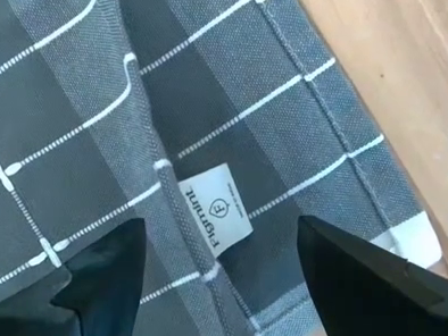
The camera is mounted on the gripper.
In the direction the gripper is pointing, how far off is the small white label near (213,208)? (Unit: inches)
0.6
